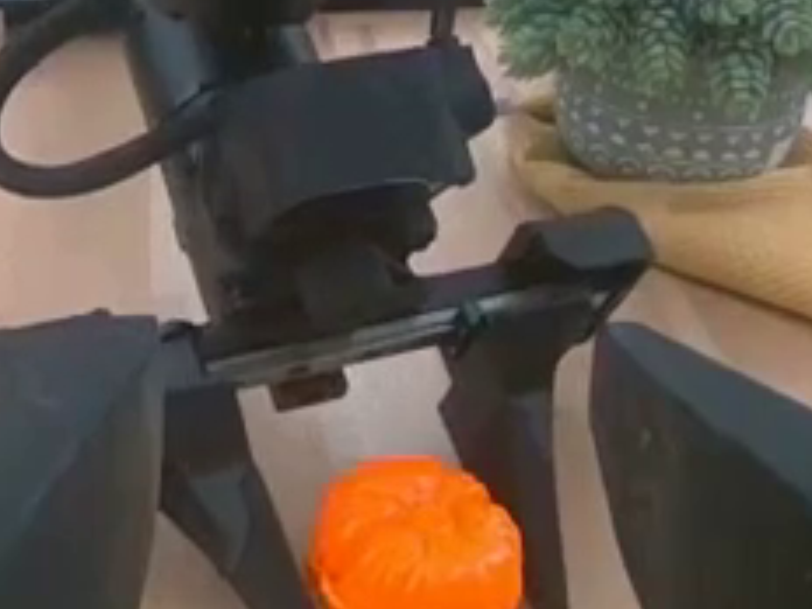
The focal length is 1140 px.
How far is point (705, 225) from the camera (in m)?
0.407
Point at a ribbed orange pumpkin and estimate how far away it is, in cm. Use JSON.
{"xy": [418, 544], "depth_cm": 26.4}
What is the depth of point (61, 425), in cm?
8.1
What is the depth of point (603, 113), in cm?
41.7
